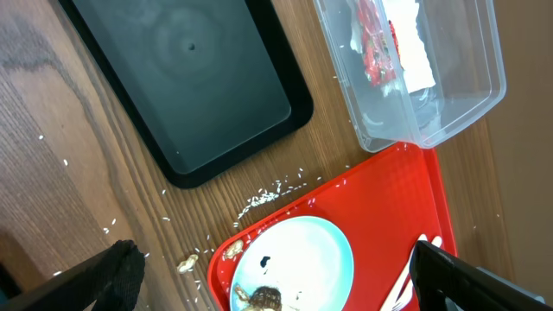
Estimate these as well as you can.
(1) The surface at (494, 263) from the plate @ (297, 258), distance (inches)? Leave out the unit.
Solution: 19.7
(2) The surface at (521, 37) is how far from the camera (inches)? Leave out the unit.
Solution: 17.5
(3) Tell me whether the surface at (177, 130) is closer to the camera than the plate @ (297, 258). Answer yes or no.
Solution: Yes
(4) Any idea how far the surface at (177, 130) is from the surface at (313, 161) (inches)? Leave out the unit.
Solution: 7.2
